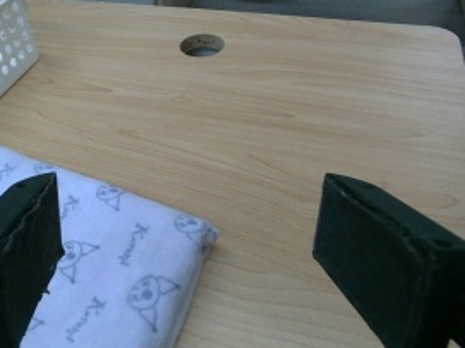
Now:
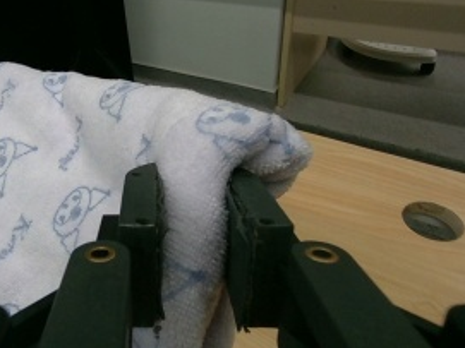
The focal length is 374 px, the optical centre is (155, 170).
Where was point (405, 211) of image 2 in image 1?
[184, 43]
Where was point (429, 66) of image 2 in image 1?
out of view
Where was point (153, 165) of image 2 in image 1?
moved
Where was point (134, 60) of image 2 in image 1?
hidden
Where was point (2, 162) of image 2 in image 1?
moved
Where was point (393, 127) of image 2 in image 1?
hidden
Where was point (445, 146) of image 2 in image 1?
hidden
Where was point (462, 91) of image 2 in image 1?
[319, 4]
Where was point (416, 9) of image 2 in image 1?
out of view
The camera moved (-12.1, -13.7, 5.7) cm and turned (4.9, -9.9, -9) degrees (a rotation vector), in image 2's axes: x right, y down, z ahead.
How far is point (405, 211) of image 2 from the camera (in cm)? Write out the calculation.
In image 1: (184, 43)
Lens distortion: small
Corrected for the turn = (184, 43) rotated by (-4.9, 9.9, 9) degrees = (266, 85)
Disparity in x = 266 - 405 = -139 px
Pixels from centre = 266 - 155 = 111 px
Depth = (focal length · move right - pixels from centre · move ahead) / disparity = (374 · (-12.1) - 111 · 5.7) / (-139) = (-4525.4 - 632.7) / (-139) = -5158.1 / (-139) = 37.1 cm
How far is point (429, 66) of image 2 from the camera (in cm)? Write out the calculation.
In image 1: out of view, so can't triangulate
Depth by eye ≈ 155.3 cm
